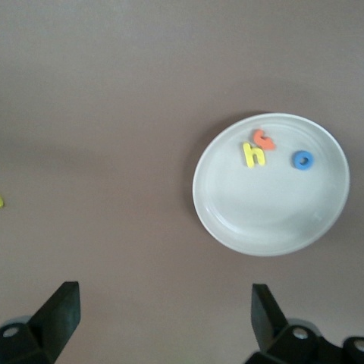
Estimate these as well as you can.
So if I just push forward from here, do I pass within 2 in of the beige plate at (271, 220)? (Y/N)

N

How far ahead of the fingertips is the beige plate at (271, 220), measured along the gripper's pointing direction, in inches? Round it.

approx. 10 in

